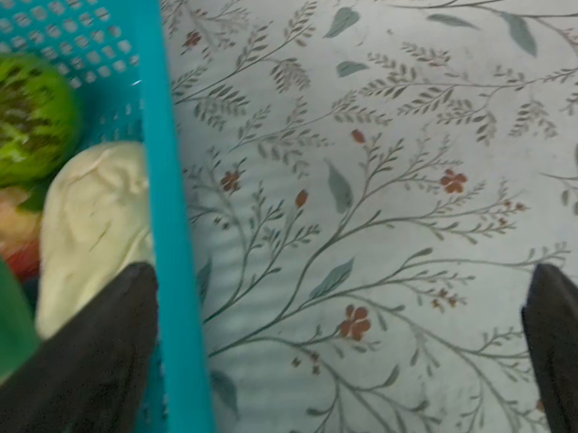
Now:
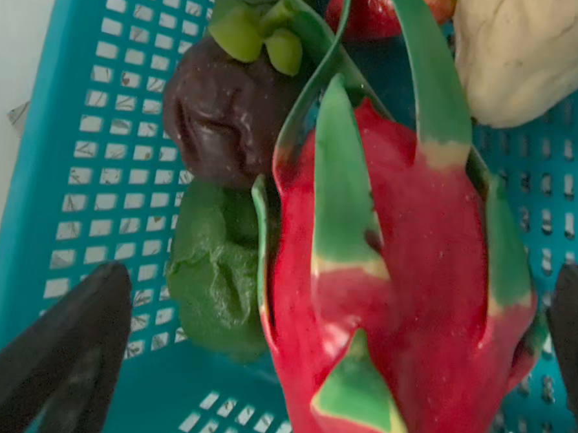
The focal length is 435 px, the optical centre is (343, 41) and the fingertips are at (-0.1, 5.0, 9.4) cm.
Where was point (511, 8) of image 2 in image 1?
[61, 234]
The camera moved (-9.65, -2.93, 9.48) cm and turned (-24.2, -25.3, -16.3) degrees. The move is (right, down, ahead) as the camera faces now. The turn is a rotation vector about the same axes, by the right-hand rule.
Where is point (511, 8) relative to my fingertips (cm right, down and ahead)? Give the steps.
Match in image 1: (61, 234)
Lens distortion: small
With the camera's turn undone = (61, 234) rotated by (24.2, 25.3, 16.3) degrees = (283, -19)
Disparity in x = 283 - 511 = -228 px
Pixels from centre = 283 - 343 = -60 px
Depth = (focal length × move right - pixels from centre × move ahead) / disparity = (435 × (-9.65) - (-60) × 9.48) / (-228) = (-4197.75 - (-568.8)) / (-228) = -3628.95 / (-228) = 15.9 cm
Right of the camera = (x - centre x) × depth / focal length = (511 - 343) × 15.9 / 435 = 6.1 cm
Down from the camera = (y - centre y) × depth / focal length = (8 - 41) × 15.9 / 435 = -1.2 cm
From the fingertips = (right, down, depth) - fingertips = (6.1, -1.2, 15.9) - (-0.1, 5.0, 9.4) = (6.2, -6.2, 6.5) cm
Would closing now pinch that exact spot? no
